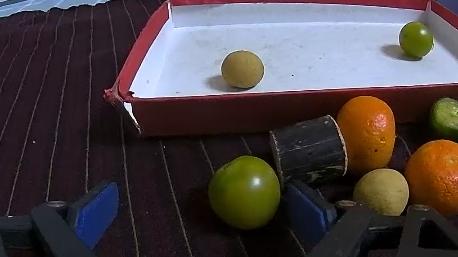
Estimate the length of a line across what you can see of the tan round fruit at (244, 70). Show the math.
Real size ≈ 3.1 cm
Opposite edges: (221, 70), (264, 70)
Apparent size = 264 − 221 = 43 px
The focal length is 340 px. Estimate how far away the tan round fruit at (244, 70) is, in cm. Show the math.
Distance = focal length × real size ÷ apparent size = 340 × 3.1 ÷ 43 = 24.5 cm
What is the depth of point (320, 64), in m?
0.27
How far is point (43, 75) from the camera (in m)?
0.31
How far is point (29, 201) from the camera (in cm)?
17.6
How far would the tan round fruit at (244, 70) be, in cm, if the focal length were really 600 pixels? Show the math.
Distance = focal length × real size ÷ apparent size = 600 × 3.1 ÷ 43 = 43.3 cm
